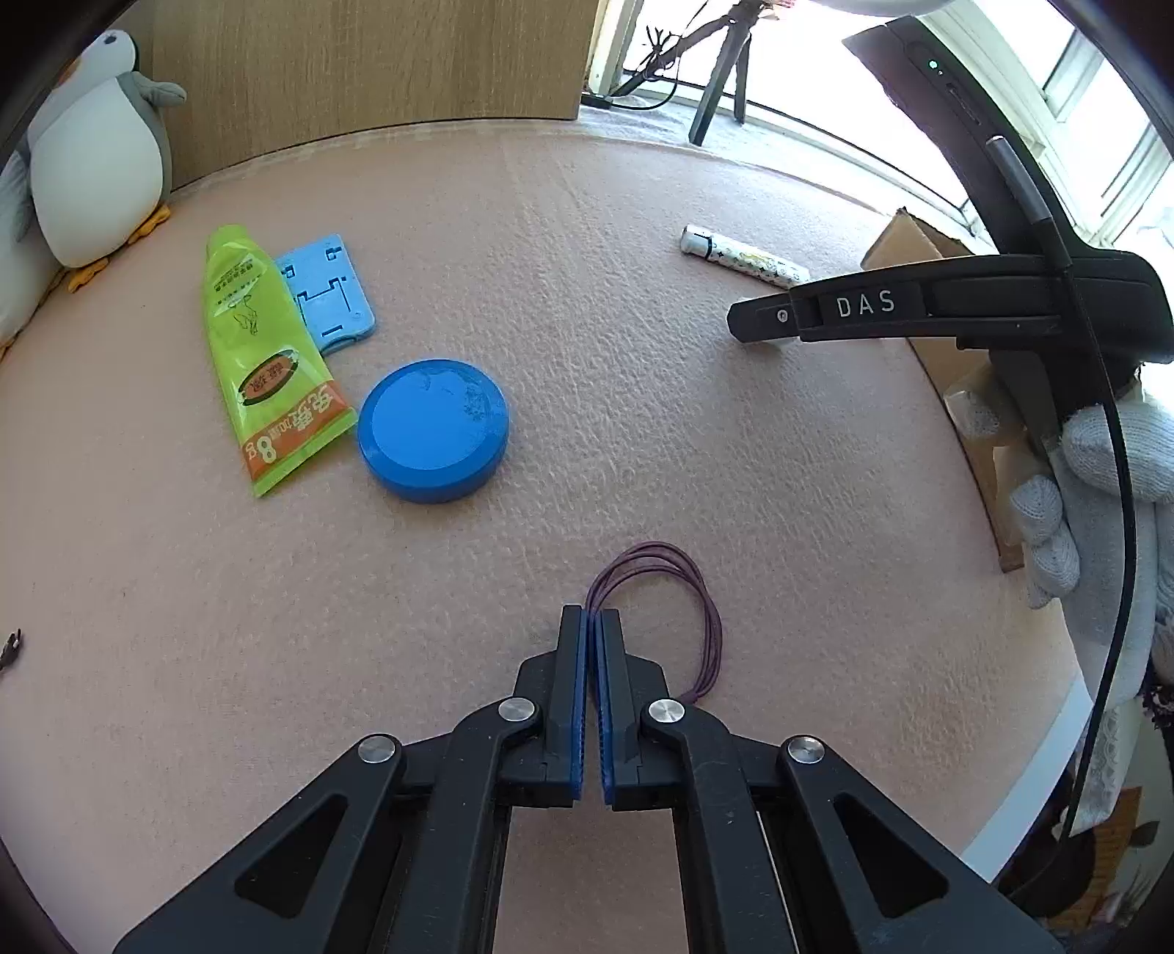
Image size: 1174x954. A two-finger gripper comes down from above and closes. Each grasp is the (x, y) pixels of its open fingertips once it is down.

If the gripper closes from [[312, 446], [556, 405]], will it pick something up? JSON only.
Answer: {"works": true}

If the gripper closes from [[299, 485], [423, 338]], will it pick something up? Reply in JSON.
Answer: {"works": false, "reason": "slips"}

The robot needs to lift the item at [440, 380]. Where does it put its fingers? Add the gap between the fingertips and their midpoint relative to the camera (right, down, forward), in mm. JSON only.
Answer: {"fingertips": [[333, 458], [535, 413]], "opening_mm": 72, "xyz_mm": [-53, -22, 145]}

